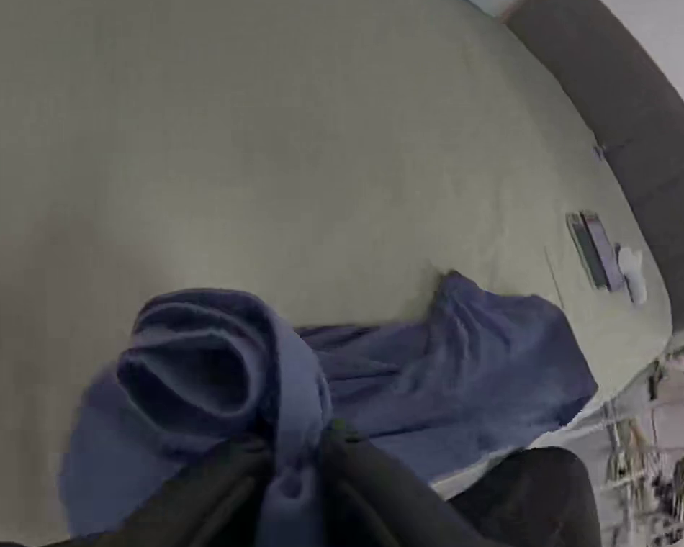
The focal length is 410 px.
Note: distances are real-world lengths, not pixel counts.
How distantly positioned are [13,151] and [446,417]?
414mm

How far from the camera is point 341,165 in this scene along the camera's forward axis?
1.371 feet

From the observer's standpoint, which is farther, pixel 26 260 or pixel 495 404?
pixel 495 404

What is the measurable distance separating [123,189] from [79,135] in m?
0.066

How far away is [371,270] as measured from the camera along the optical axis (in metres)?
0.381

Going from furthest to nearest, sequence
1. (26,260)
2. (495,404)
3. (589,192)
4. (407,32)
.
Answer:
1. (589,192)
2. (407,32)
3. (495,404)
4. (26,260)

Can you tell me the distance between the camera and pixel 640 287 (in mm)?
734

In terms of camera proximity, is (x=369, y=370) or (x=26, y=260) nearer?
(x=26, y=260)

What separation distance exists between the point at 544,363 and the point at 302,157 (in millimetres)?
332

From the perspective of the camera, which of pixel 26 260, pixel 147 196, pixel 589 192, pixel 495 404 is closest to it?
pixel 26 260

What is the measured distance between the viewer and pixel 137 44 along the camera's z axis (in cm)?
34.2

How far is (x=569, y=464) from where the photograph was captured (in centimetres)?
41.6

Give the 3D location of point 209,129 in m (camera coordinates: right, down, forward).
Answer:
(-0.121, -0.132, 0.346)

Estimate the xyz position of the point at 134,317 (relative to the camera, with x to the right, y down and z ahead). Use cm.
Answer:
(-14.0, 3.1, 25.2)

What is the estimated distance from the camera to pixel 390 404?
0.306 meters

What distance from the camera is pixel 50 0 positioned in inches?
11.96

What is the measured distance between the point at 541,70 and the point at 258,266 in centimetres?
110.0

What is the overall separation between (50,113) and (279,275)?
24.3cm

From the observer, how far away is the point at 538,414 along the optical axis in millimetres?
381

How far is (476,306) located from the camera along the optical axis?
0.400m

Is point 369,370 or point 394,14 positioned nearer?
point 369,370

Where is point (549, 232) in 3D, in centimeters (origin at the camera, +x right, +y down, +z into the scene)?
(34.0, -6.3, 61.7)

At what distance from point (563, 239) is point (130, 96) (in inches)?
26.18
